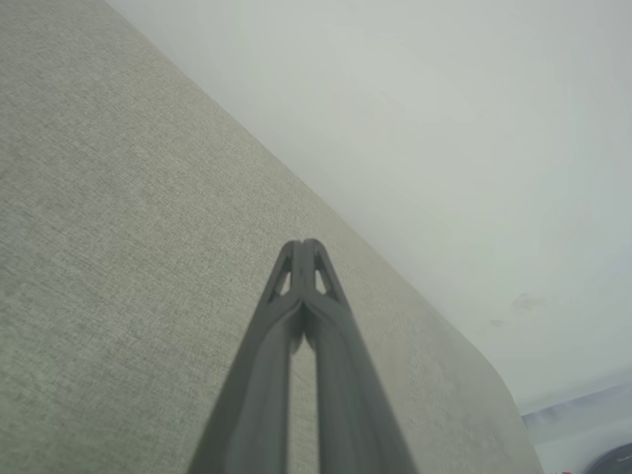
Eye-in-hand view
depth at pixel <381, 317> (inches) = 14.0
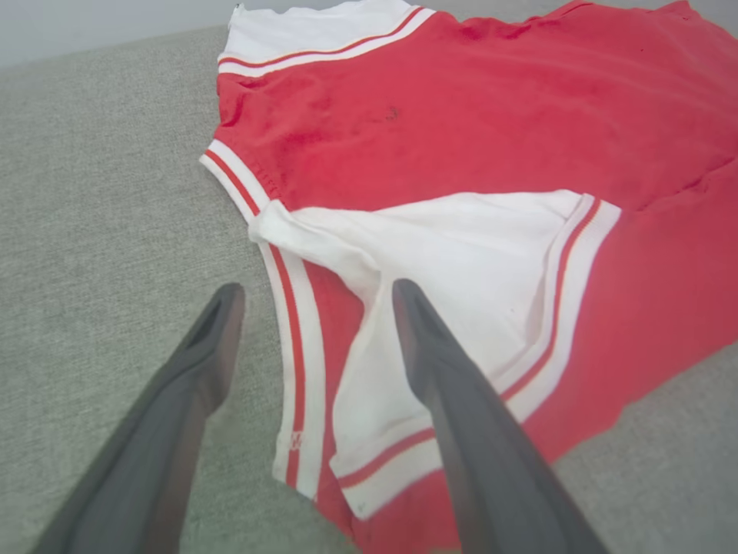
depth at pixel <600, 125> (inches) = 9.0
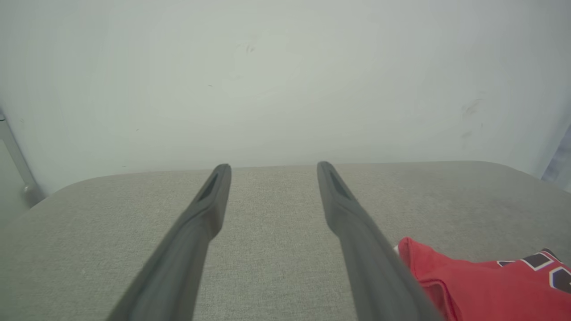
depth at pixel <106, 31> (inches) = 19.3
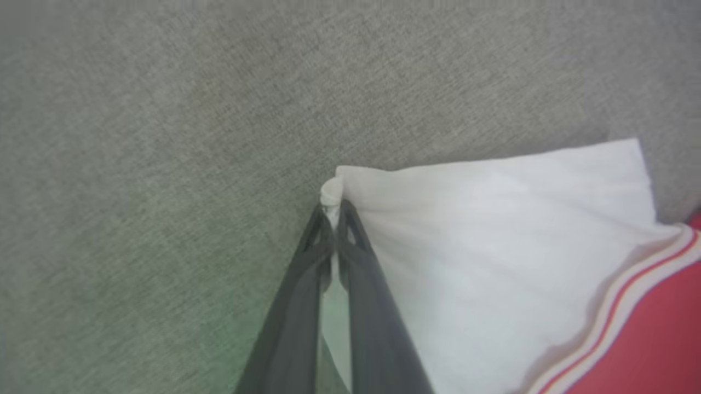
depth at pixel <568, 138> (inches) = 4.0
